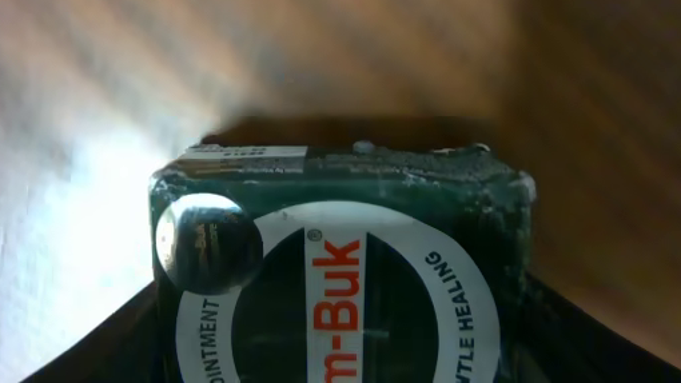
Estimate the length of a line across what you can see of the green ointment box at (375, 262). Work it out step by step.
True size: about 5.7 cm
Edge pixels: (154, 262), (526, 262)
Size in the image = 526 - 154 = 372 px
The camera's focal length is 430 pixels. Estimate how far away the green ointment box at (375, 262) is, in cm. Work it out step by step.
Distance = focal length * true size / size in the image = 430 * 5.7 / 372 = 6.6 cm
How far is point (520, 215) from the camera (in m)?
0.06
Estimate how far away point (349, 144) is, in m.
0.09
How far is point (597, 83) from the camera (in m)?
0.09
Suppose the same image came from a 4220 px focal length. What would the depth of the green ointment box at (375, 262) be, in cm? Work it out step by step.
Distance = focal length * true size / size in the image = 4220 * 5.7 / 372 = 64.7 cm
